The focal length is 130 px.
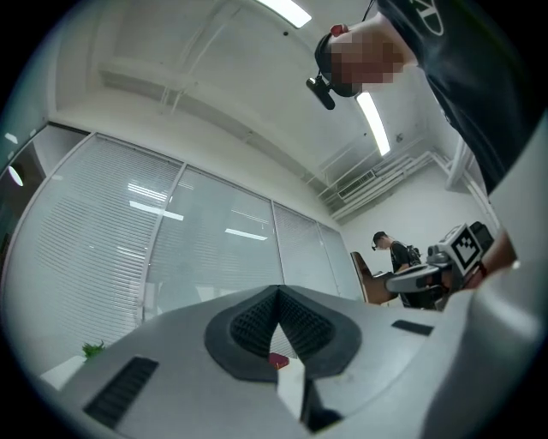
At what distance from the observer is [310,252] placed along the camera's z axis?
1.847 metres

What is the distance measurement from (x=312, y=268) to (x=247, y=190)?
136.3 cm

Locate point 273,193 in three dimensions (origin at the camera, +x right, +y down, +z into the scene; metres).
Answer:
(-0.026, -0.412, 2.021)

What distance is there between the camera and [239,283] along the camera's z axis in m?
0.936

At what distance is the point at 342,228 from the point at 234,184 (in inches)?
128.99

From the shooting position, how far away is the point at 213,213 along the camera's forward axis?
3.681 ft

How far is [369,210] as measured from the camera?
123.75 inches

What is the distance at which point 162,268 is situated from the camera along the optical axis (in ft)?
2.043

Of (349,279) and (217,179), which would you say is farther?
(349,279)

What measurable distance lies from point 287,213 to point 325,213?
1.802 m

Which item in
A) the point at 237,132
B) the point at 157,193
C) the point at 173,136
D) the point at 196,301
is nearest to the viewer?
the point at 196,301

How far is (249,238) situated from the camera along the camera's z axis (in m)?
1.250

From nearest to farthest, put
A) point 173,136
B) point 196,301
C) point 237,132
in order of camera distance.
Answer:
point 196,301
point 173,136
point 237,132

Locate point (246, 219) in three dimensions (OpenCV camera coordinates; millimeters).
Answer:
(-311, -2, 1363)

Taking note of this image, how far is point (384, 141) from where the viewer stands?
1.587m

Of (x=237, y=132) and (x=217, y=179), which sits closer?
(x=217, y=179)

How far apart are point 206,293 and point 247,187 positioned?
1278 millimetres

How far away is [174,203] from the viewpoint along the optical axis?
2.927 feet

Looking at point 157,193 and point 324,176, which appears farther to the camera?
point 324,176

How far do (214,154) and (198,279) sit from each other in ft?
5.028

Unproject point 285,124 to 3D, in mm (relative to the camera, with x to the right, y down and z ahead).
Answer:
(184, -1677, 1990)

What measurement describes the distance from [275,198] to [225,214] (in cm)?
95.1

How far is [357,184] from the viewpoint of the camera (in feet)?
10.227
